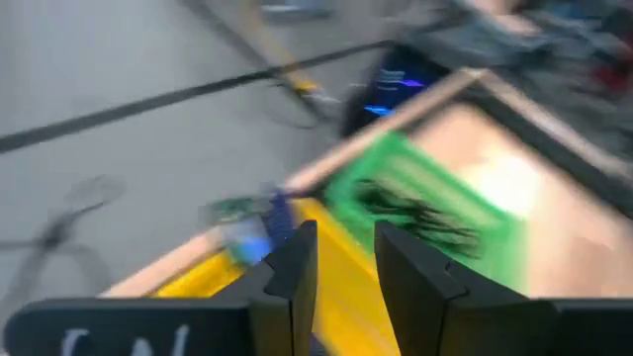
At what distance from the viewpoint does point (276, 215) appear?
15.7 cm

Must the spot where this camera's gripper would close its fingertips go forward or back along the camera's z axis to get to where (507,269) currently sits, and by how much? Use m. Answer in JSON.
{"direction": "forward", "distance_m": 0.137}

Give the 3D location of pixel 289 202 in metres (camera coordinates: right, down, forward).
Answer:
(-0.015, 0.011, 0.164)

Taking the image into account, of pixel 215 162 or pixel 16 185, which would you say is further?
pixel 215 162

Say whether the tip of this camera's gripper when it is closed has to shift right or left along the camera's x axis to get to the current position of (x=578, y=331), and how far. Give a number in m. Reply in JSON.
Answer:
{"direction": "right", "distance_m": 0.019}

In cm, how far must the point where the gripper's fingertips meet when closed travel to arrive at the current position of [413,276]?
3.8

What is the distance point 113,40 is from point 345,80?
132.1cm

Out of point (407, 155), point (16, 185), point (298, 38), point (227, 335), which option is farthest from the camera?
point (298, 38)

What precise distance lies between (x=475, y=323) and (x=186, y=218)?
118.7 cm

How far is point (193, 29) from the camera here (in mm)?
1888

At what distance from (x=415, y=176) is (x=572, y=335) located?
284 mm

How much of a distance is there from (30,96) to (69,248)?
701mm

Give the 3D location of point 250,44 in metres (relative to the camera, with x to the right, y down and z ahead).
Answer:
(-0.428, -0.850, 1.993)

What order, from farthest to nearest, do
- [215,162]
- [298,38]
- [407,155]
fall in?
1. [298,38]
2. [215,162]
3. [407,155]

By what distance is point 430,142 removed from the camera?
0.417 meters

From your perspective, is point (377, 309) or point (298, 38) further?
point (298, 38)

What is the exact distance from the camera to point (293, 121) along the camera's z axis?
1672mm

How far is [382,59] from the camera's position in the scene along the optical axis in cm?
115.4

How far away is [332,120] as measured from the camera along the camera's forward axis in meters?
1.800

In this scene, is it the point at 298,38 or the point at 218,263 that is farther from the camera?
the point at 298,38

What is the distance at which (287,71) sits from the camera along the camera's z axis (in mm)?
1952

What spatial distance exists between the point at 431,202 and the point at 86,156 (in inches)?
49.56

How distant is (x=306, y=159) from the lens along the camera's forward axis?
5.010 feet

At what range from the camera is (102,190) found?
1078 millimetres

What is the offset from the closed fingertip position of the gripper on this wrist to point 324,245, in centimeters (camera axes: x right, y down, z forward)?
(-0.6, 2.4, 10.1)

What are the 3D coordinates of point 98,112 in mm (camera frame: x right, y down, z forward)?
(-892, -277, 1280)

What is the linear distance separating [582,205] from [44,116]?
160.1 cm
